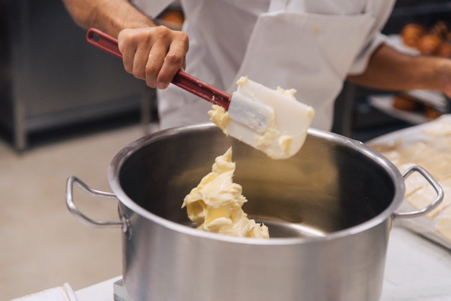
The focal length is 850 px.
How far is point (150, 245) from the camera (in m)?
1.055
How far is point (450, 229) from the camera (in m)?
1.400
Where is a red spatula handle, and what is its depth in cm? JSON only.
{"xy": [176, 80], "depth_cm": 126.2}
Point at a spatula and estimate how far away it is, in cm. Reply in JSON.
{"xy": [243, 108], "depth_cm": 119.3}
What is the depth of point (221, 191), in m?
1.201
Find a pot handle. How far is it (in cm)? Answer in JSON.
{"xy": [93, 194], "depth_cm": 111.9}
